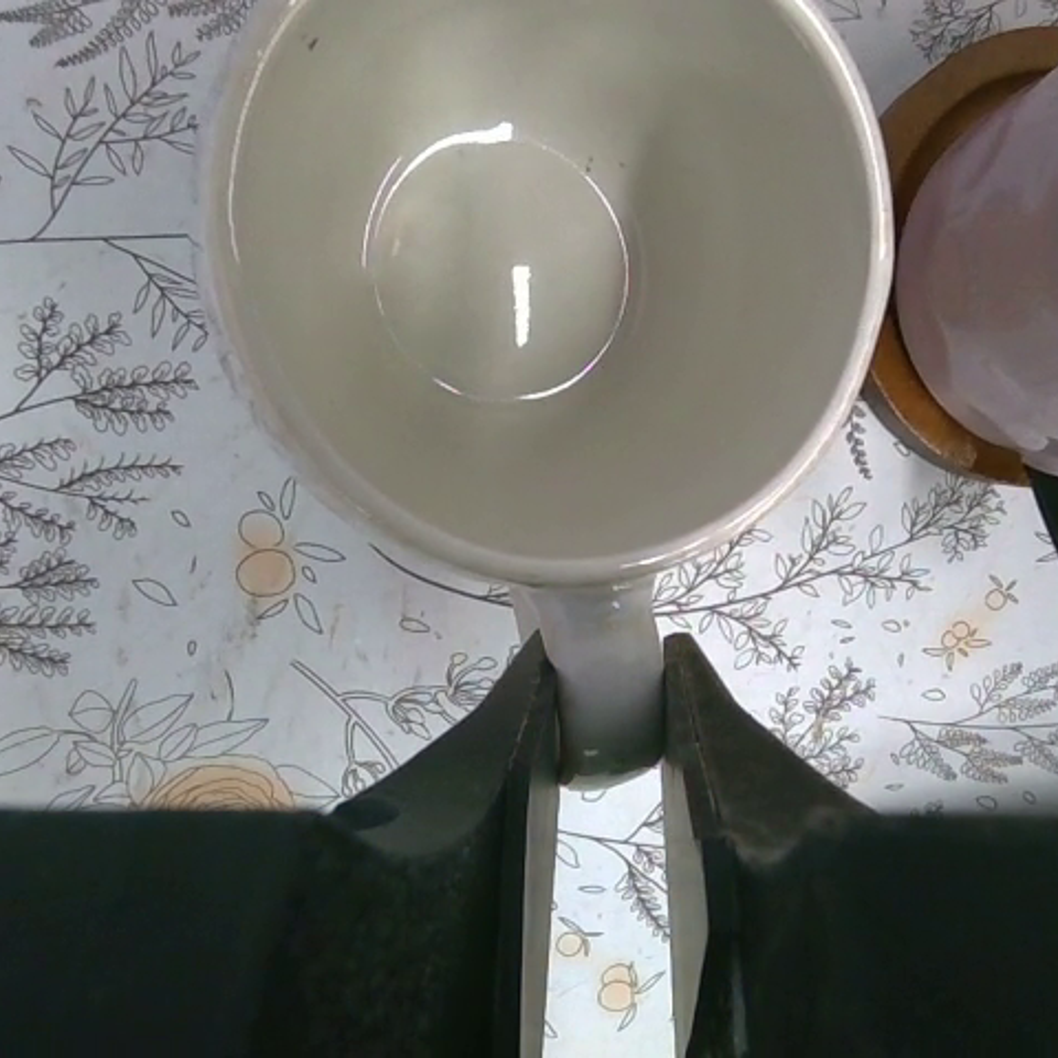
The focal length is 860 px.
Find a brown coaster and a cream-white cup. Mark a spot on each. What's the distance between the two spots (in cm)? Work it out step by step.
Brown coaster: at (997, 67), depth ≈ 19.8 cm
Cream-white cup: at (552, 254), depth ≈ 14.9 cm
Difference across the image ≈ 11.7 cm
Depth difference = 19.8 - 14.9 = 4.9 cm
Total distance = √(difference across the image² + depth difference²) = √(11.7² + 4.9²) = 12.7 cm
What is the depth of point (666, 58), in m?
0.117
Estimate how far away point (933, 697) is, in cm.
23.0
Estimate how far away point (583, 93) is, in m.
0.129
